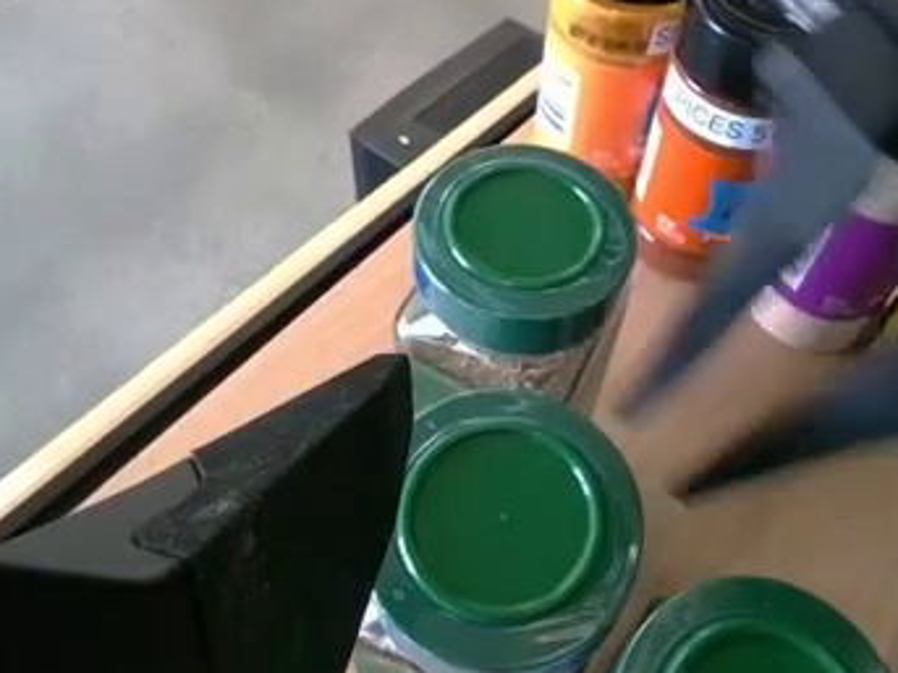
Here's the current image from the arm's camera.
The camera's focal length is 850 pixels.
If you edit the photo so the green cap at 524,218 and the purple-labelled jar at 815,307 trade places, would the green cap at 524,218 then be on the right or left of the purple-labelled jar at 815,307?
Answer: Right
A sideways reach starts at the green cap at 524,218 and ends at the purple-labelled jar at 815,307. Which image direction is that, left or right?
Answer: Right
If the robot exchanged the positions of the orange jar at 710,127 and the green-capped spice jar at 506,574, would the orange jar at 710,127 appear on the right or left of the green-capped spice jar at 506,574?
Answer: Left
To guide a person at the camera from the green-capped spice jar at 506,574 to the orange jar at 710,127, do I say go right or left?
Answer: Right
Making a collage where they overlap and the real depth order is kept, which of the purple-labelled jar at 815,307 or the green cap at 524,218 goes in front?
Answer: The green cap
